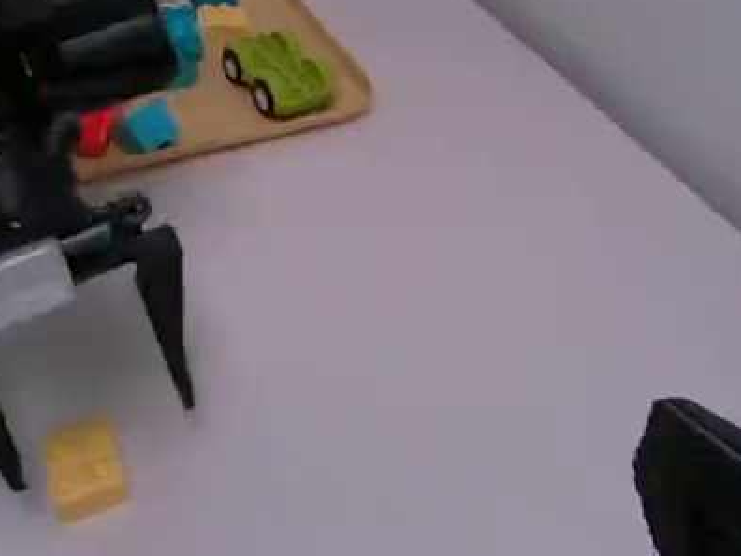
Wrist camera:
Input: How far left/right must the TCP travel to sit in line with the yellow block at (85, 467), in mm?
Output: 95 left
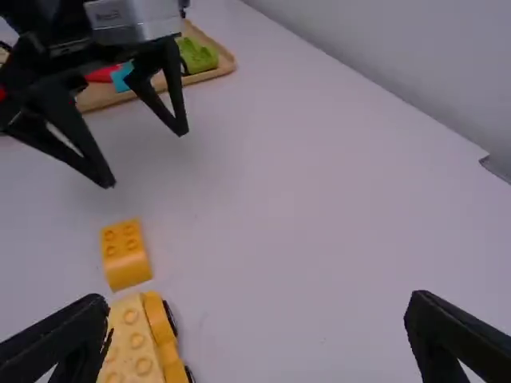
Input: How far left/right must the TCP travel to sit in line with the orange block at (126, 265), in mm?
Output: 102 left
